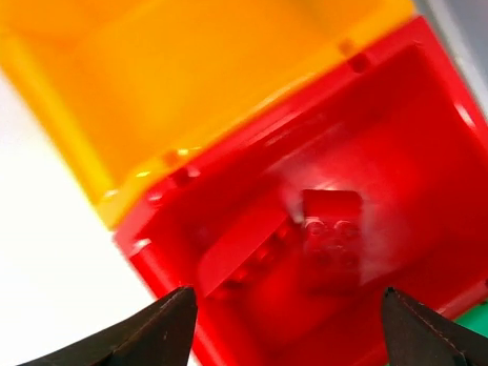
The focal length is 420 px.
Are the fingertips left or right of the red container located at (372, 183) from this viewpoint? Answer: Left
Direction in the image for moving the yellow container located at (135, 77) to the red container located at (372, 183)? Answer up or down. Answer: Down
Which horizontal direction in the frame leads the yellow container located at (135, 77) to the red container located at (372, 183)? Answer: Right
